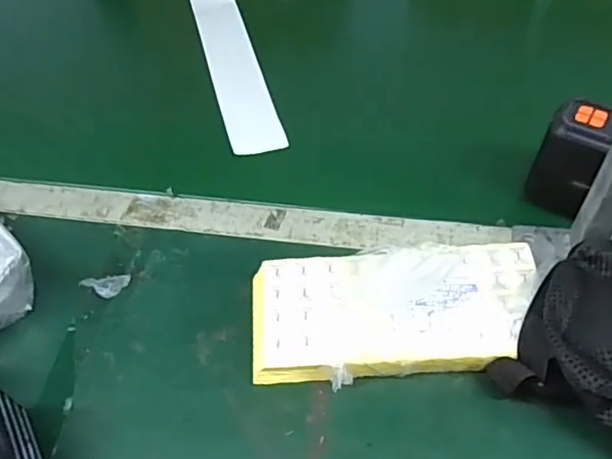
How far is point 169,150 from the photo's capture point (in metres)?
1.079

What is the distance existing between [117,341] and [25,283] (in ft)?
0.307

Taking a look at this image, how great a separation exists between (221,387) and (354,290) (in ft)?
0.410

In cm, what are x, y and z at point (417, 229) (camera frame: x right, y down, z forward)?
(9.9, 0.1, 50.7)

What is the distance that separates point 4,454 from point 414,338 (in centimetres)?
27.7

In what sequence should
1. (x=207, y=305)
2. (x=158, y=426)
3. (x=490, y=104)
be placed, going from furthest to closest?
(x=490, y=104) > (x=207, y=305) > (x=158, y=426)

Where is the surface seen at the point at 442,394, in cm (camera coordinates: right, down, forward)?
(9.9, 12.1, 40.8)

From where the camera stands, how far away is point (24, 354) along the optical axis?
44.6cm

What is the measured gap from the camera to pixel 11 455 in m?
0.334

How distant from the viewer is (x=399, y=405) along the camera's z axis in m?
0.405

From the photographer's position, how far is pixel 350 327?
41.2cm

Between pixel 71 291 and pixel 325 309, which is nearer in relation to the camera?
pixel 325 309

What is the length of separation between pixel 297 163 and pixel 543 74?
36.8 centimetres

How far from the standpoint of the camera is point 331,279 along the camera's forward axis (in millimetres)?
441

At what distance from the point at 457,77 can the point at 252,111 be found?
1.207ft

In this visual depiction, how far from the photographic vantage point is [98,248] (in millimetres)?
509

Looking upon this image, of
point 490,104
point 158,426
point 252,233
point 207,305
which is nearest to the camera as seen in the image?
point 158,426

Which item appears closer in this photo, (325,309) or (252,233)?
(325,309)

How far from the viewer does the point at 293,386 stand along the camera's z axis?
1.377 feet

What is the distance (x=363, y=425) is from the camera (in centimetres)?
39.8

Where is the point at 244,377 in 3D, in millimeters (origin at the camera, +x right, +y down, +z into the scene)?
(-47, 113, 425)

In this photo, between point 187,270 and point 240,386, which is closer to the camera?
point 240,386

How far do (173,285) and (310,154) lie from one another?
46.1 centimetres
